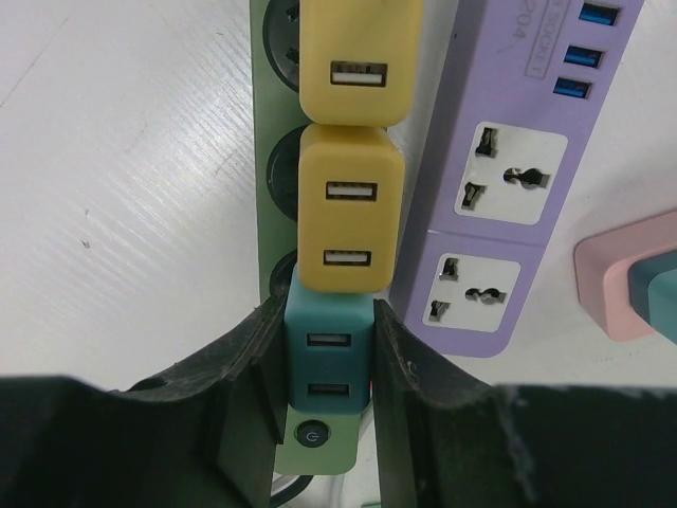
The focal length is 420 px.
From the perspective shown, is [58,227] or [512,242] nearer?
[512,242]

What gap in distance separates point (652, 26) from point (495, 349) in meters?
0.138

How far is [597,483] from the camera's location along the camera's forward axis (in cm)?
3.0

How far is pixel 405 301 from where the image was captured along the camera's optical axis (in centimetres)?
17.0

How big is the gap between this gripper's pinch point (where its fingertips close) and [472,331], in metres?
0.066

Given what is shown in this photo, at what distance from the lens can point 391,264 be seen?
107 mm

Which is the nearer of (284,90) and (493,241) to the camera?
(284,90)

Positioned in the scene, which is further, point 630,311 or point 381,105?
point 630,311

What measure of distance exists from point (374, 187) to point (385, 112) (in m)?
0.017

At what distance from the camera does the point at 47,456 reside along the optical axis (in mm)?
31

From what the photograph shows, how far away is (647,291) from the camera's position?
0.158 meters

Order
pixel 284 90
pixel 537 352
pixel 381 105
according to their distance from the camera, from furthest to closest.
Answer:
pixel 537 352 → pixel 284 90 → pixel 381 105

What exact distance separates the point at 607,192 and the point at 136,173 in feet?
0.662

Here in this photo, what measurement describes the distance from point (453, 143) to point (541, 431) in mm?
122

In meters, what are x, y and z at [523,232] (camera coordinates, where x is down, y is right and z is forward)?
(-0.010, 0.068, 0.155)

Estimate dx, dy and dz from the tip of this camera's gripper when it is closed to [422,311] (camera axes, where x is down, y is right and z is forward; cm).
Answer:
(0.6, 3.7, 2.0)

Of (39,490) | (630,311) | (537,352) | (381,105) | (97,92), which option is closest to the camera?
(39,490)

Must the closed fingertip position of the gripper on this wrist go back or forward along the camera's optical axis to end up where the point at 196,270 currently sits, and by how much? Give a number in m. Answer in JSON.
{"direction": "forward", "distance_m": 0.040}

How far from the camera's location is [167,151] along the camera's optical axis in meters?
0.165

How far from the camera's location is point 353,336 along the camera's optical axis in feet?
0.335

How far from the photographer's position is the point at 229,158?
6.59 inches

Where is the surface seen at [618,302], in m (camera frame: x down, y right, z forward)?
(0.019, 0.117, 0.175)

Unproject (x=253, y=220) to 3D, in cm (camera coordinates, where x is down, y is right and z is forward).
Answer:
(-1.6, -3.9, 18.0)

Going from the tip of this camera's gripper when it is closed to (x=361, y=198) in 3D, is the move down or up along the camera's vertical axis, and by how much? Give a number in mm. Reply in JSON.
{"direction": "up", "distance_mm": 30}

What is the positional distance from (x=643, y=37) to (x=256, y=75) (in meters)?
0.145

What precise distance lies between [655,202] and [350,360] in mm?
176

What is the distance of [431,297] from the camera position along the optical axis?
6.55 inches
